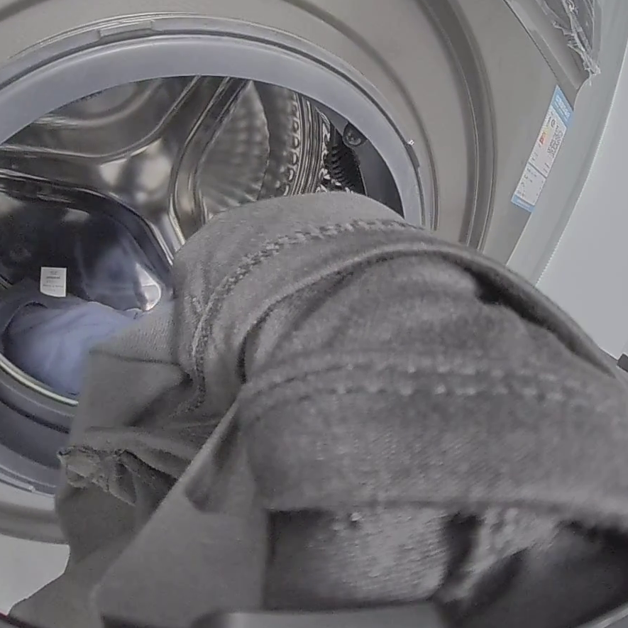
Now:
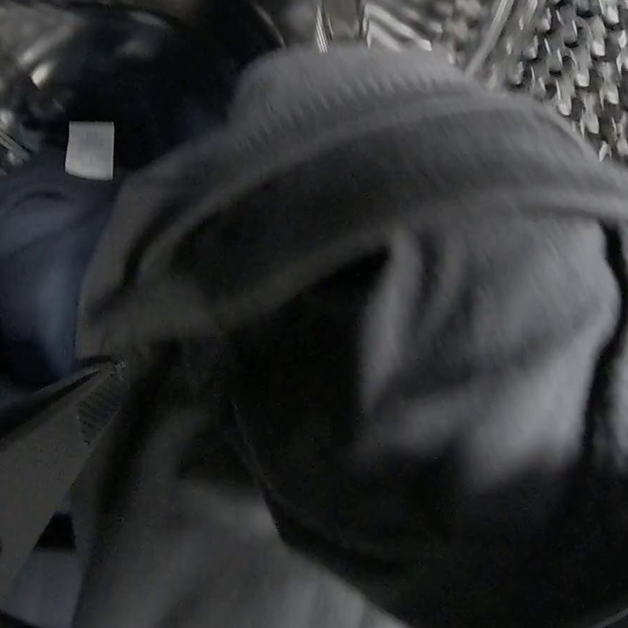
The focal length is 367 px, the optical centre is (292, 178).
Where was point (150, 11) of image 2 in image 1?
[79, 207]
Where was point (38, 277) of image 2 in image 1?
[41, 339]
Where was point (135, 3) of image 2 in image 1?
[71, 202]
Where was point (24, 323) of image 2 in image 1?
[34, 359]
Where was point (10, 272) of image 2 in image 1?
[25, 338]
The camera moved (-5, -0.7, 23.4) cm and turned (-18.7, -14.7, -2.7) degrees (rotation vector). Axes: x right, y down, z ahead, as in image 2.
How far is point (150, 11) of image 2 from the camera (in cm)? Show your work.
In image 1: (79, 207)
Lens distortion: too large to triangulate
Estimated depth ≈ 21.3 cm
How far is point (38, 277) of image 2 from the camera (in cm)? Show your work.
In image 1: (41, 339)
Lens distortion: too large to triangulate
Estimated depth ≈ 12.6 cm
